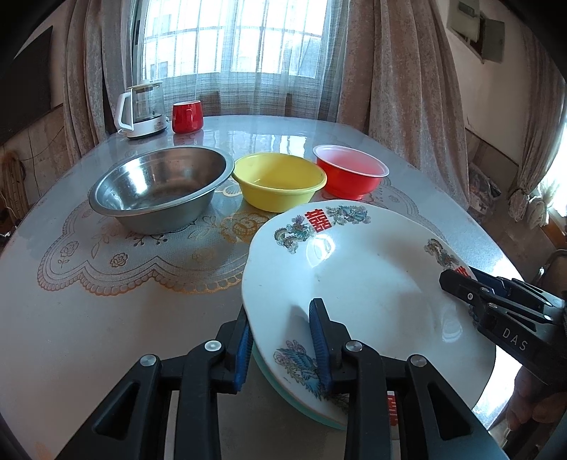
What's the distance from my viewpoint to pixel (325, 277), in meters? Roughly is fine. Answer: It's about 0.17 m away.
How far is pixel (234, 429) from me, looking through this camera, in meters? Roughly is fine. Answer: Maybe 0.10 m.
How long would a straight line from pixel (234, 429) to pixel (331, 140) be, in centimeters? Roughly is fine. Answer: Somewhere around 63 cm.
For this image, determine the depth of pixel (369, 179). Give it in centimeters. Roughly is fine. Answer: That's 26 cm.
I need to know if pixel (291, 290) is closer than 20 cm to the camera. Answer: yes
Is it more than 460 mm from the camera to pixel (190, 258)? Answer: no
